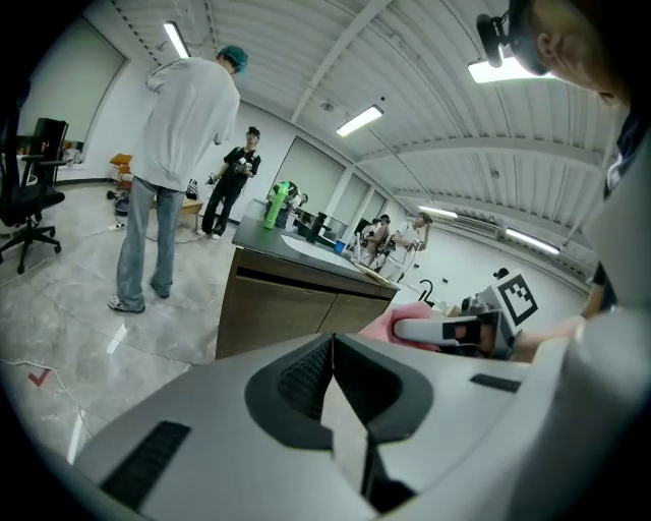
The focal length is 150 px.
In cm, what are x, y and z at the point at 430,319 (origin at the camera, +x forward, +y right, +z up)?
(16.5, 12.8, -7.3)

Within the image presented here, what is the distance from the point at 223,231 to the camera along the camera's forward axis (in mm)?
2153

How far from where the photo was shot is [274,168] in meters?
3.242

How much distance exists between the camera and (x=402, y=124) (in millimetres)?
1886

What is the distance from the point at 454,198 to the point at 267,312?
14.529 feet

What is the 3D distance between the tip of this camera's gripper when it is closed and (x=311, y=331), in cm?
57.2

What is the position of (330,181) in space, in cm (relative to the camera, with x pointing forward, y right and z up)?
(398.2, 5.1, 219.2)

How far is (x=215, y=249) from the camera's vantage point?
5.810 ft

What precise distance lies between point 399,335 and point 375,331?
3.2 centimetres

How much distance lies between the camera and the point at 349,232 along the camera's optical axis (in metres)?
4.815

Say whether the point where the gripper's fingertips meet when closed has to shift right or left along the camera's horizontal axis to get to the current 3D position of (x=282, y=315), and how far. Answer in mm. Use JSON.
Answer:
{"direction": "left", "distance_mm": 170}

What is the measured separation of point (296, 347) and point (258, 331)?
51.0 centimetres

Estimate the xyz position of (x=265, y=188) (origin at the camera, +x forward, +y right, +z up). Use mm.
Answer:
(3339, -1486, 1724)

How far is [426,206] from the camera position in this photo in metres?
3.905

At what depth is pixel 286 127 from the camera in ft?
9.606

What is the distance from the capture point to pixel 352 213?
15.175 feet

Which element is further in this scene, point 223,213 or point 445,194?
point 445,194

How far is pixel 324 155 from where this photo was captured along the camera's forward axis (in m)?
3.631

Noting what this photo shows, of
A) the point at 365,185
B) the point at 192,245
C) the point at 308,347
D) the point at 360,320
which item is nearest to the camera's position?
the point at 308,347

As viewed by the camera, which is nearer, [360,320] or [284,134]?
[360,320]

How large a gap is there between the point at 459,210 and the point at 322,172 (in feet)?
12.787

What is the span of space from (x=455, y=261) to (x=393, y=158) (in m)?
3.465

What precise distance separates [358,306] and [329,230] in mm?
3927

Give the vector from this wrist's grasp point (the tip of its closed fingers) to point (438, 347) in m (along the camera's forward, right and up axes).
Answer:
(0.047, 0.134, -0.058)

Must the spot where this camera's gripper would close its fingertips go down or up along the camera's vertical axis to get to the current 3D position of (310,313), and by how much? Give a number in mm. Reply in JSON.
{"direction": "down", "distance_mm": 153}

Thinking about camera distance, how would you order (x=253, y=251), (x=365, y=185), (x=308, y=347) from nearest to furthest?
(x=308, y=347), (x=253, y=251), (x=365, y=185)

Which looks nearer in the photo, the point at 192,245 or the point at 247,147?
the point at 192,245
